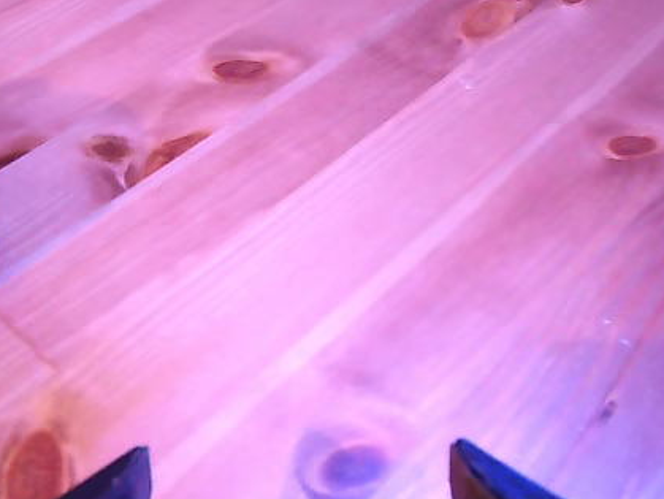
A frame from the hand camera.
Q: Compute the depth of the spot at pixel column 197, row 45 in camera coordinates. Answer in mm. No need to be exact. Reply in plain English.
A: Around 319 millimeters.
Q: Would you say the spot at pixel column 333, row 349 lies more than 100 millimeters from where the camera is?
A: yes
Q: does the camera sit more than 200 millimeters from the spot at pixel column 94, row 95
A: yes
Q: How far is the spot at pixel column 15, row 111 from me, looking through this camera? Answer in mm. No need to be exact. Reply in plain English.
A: Looks like 289 millimeters.
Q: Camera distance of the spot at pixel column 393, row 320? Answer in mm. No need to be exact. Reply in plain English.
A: I'd estimate 214 millimeters.
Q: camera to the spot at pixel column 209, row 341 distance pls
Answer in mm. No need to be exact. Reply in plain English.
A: Depth: 209 millimeters.
